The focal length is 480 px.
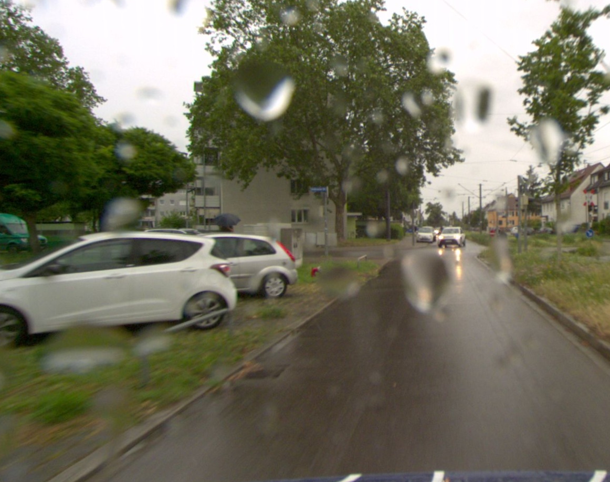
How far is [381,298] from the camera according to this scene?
36.9 ft

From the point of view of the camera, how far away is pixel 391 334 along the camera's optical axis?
745cm

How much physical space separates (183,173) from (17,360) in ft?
38.1

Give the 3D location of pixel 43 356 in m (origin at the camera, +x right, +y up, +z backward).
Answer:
(-3.19, -1.51, -7.50)

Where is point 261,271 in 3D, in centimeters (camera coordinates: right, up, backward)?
(-76, -65, -1091)

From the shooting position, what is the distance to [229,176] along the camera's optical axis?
37896mm

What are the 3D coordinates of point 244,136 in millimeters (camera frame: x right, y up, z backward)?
(-3347, 6705, -32786)

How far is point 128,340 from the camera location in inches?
324

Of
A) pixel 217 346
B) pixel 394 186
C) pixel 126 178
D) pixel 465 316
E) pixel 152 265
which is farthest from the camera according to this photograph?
pixel 394 186

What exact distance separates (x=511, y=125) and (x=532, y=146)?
2429 mm

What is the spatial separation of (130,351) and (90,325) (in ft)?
2.01

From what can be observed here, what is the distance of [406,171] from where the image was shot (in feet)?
109

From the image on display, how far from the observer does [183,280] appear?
7880mm

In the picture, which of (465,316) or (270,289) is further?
(270,289)

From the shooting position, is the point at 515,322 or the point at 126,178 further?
the point at 126,178

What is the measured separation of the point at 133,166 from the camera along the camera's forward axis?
55.5 feet

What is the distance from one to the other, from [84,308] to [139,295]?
64 centimetres

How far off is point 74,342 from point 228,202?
36410mm

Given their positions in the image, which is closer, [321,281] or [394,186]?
[321,281]

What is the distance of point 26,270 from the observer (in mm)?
7553

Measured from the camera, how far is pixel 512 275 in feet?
41.7

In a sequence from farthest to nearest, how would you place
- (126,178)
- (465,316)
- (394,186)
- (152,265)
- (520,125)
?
1. (394,186)
2. (126,178)
3. (520,125)
4. (465,316)
5. (152,265)

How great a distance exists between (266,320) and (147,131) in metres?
11.6
